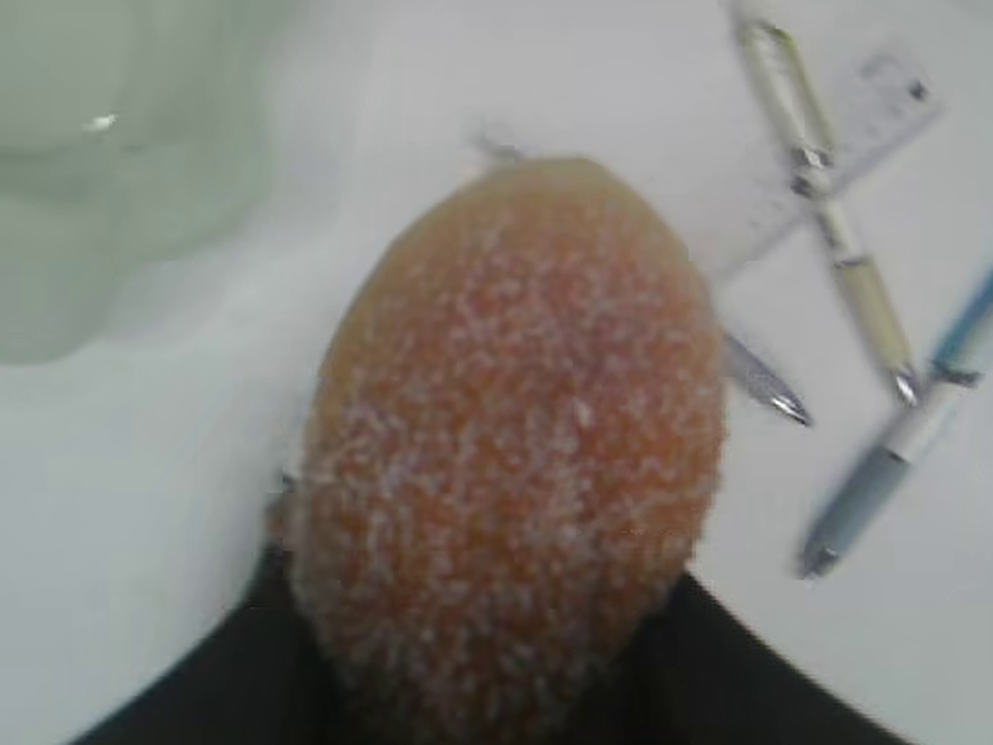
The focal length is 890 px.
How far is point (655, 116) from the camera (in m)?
0.308
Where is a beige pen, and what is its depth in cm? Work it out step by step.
Pixel: (796, 113)
Edges: (759, 16), (900, 398)
Size in pixels = sqrt((900 - 759)^2 + (398 - 16)^2) = 407 px
True size: about 14.2 cm
Depth = focal length * true size / size in pixels = 890 * 14.2 / 407 = 31.1 cm
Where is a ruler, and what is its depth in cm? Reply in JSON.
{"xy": [881, 102], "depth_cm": 30.7}
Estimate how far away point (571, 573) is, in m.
0.074
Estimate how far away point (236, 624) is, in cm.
8.6
